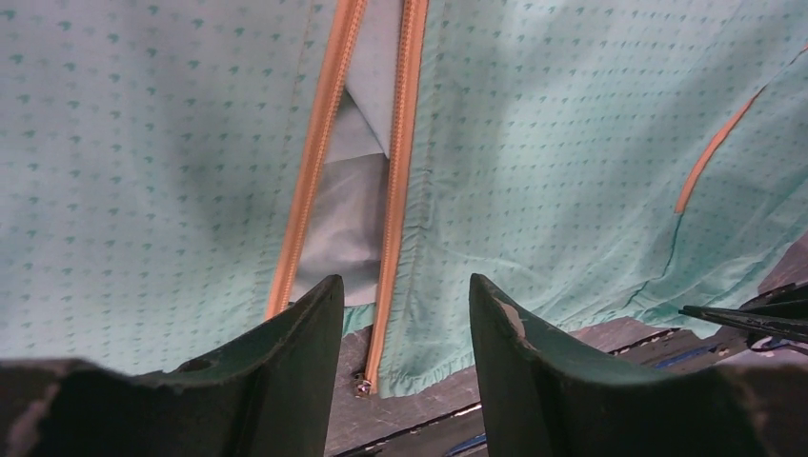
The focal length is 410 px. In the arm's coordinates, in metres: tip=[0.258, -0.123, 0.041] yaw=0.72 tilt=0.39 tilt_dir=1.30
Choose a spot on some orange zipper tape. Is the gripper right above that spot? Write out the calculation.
Orange zipper tape: at (298, 208)
Going straight down, the gripper lands at: (387, 244)
Offset right in the picture ~ -0.031 m
Offset up in the picture ~ 0.025 m
Picture right, in the arm's axes = (cos(yaw), sin(yaw)) = (cos(0.72), sin(0.72)) = (0.752, 0.659)
Picture up, in the arm's axes = (-sin(yaw), cos(yaw)) = (-0.659, 0.752)
Move = offset right * picture right + offset up * picture up = -0.031 * (0.752, 0.659) + 0.025 * (-0.659, 0.752) = (-0.040, -0.002) m
Goal = tip + move = (0.258, -0.123) + (-0.040, -0.002) = (0.218, -0.125) m
Distance to move = sqrt((-0.040)**2 + (-0.002)**2) = 0.040 m
Lined up (within 0.02 m)? 0.040 >= 0.02, so no
